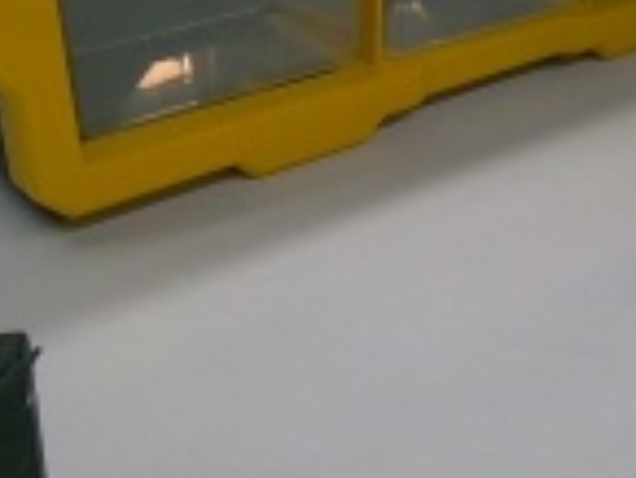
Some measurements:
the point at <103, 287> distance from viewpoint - 0.285 m
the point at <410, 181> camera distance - 0.338 m
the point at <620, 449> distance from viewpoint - 0.227 m
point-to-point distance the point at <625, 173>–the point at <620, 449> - 0.145 m
